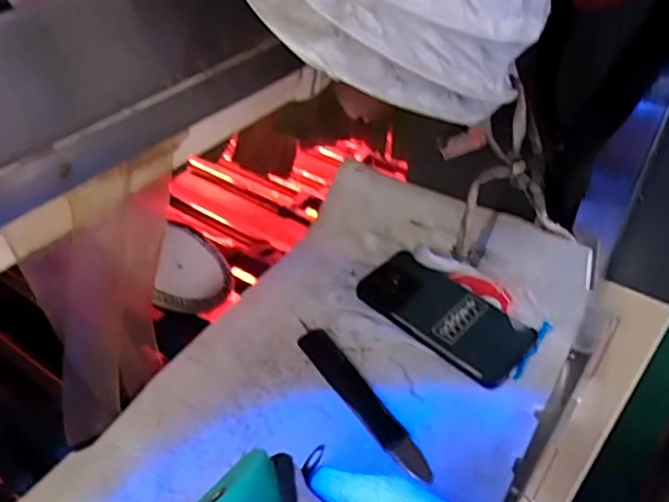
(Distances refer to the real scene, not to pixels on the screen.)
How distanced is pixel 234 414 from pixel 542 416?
0.262 m

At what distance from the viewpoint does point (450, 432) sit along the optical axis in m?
0.516

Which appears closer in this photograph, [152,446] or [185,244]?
[152,446]

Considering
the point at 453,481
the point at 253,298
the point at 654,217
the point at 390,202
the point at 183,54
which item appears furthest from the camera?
the point at 390,202

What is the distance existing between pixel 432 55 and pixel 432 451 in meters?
0.306

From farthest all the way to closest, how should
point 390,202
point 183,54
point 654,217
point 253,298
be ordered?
point 390,202 → point 253,298 → point 654,217 → point 183,54

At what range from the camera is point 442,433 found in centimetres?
51.5

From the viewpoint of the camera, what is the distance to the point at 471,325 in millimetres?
578

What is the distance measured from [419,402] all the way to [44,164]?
349mm

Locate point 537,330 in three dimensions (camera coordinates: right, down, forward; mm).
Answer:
(187, 73, 573)

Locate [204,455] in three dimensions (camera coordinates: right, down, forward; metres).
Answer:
(-0.102, 0.160, 0.490)

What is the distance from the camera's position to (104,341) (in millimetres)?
488

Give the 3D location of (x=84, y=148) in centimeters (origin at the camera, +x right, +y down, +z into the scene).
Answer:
(-15.6, -6.4, 39.0)

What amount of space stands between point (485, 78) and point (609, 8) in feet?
0.463

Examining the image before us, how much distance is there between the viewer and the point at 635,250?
576mm

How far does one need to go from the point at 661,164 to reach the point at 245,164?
512 mm

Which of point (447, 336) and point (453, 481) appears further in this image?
point (447, 336)

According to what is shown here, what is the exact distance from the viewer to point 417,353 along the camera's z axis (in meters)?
0.569

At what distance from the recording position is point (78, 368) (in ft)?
1.556

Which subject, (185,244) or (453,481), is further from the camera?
(185,244)

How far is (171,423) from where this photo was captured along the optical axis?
1.672 ft

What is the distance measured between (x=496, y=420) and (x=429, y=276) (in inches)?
6.14

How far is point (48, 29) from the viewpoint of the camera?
0.347m
